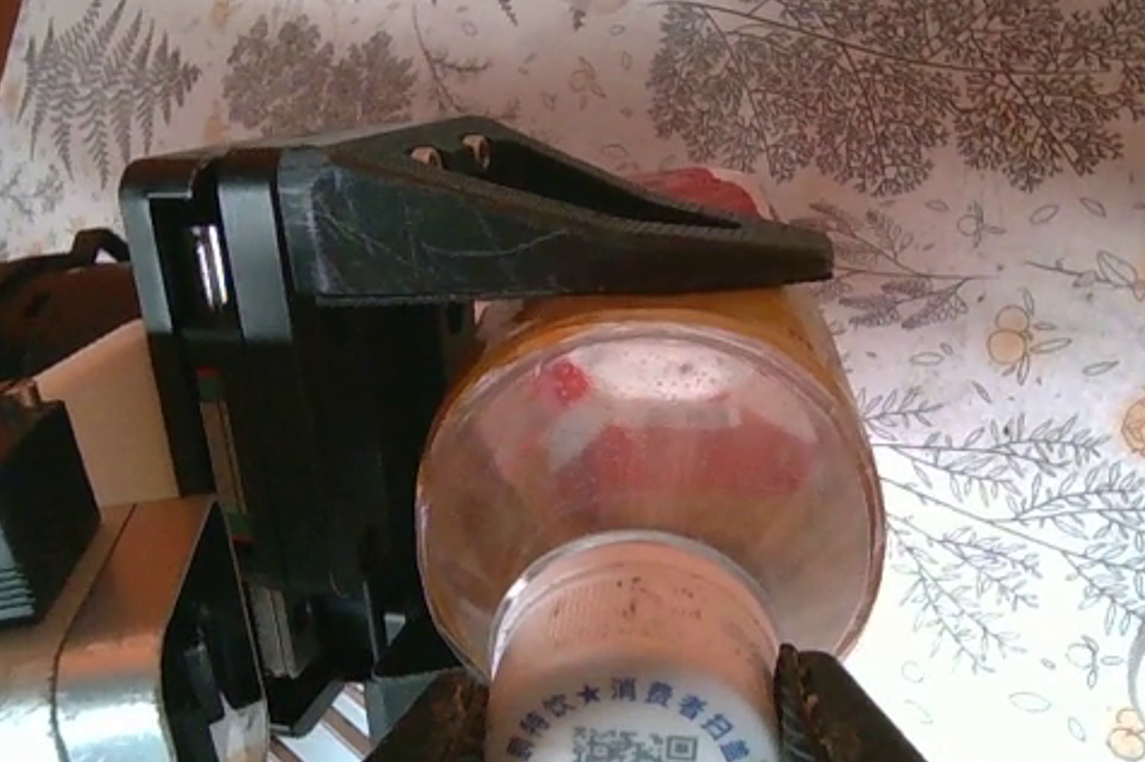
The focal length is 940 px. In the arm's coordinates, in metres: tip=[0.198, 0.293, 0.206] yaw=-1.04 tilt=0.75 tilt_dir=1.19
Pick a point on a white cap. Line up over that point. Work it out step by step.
White cap: pixel (630, 760)
Going straight down, the gripper lands at: (628, 708)
Error right in the image ≈ 0.003 m
Error up in the image ≈ -0.003 m
Image right, in the arm's axes = (cos(yaw), sin(yaw)) = (cos(-1.04), sin(-1.04)) = (0.506, -0.862)
Image up, in the arm's axes = (-sin(yaw), cos(yaw)) = (0.862, 0.506)
Move = error right × image right + error up × image up = 0.003 × (0.506, -0.862) + (-0.003) × (0.862, 0.506) = (-0.001, -0.004) m
Target = tip + move = (0.198, 0.293) + (-0.001, -0.004) = (0.197, 0.289) m
Length of the move = √((-0.001)² + (-0.004)²) = 0.004 m
Already lined up (within 0.02 m)? 0.004 < 0.02, so yes
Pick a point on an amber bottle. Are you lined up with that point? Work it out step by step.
Amber bottle: pixel (654, 459)
Going straight down, the gripper lands at: (628, 708)
Error right in the image ≈ -0.007 m, ignoring height (the point only appears right of the landing spot because of the viewpoint)
Error up in the image ≈ 0.026 m
Image right, in the arm's axes = (cos(yaw), sin(yaw)) = (cos(-1.04), sin(-1.04)) = (0.506, -0.862)
Image up, in the arm's axes = (-sin(yaw), cos(yaw)) = (0.862, 0.506)
Move = error right × image right + error up × image up = -0.007 × (0.506, -0.862) + 0.026 × (0.862, 0.506) = (0.019, 0.019) m
Target = tip + move = (0.198, 0.293) + (0.019, 0.019) = (0.217, 0.312) m
Length of the move = √(0.019² + 0.019²) = 0.027 m
Lined up (within 0.02 m)? 0.027 ≥ 0.02, so no
